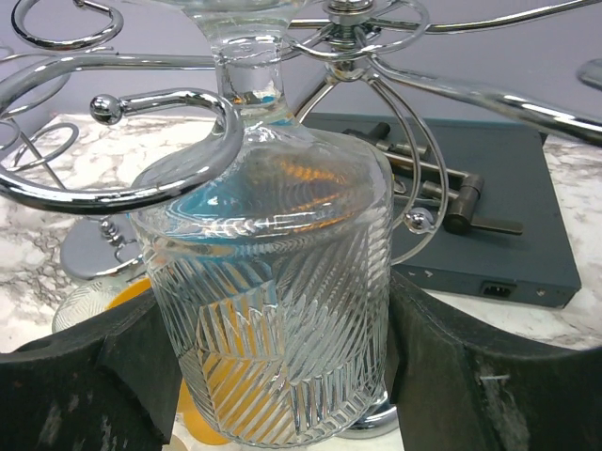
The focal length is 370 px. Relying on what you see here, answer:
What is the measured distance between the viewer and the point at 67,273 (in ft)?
1.573

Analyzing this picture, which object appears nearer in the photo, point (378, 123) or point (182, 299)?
point (182, 299)

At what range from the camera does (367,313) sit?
0.300 ft

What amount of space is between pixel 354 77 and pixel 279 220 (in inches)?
4.05

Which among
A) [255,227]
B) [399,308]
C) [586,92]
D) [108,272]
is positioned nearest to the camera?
[255,227]

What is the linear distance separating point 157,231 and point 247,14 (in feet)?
0.161

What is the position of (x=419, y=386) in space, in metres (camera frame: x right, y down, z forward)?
(0.031, 0.042, 0.098)

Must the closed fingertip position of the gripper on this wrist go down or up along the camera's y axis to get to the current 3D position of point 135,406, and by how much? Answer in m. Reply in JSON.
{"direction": "down", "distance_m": 0.025}

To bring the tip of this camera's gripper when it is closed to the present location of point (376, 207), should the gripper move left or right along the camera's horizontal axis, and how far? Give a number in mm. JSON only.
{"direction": "right", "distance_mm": 22}

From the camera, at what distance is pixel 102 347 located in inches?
3.03

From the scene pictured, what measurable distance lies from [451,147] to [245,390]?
507 mm

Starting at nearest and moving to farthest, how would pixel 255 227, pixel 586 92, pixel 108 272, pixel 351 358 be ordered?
pixel 255 227
pixel 351 358
pixel 108 272
pixel 586 92

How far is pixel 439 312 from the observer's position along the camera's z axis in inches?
3.74

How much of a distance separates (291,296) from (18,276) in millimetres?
569

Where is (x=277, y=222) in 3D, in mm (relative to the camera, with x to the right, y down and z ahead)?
(-5, -1, 71)

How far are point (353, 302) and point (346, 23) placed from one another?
0.339 feet

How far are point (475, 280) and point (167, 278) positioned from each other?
1.220ft

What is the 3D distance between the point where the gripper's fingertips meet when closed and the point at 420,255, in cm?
28.5

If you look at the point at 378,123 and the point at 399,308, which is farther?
the point at 378,123

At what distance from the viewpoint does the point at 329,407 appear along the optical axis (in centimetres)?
9.4

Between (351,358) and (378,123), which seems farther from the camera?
(378,123)

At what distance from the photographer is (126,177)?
0.617 m

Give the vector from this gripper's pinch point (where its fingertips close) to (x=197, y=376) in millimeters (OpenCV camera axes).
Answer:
(-21, 18, -57)

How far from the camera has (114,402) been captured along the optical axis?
0.081m

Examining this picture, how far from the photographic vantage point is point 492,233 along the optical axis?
0.410 m

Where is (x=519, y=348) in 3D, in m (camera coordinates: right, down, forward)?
(0.040, 0.022, 0.068)

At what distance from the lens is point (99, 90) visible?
749 mm
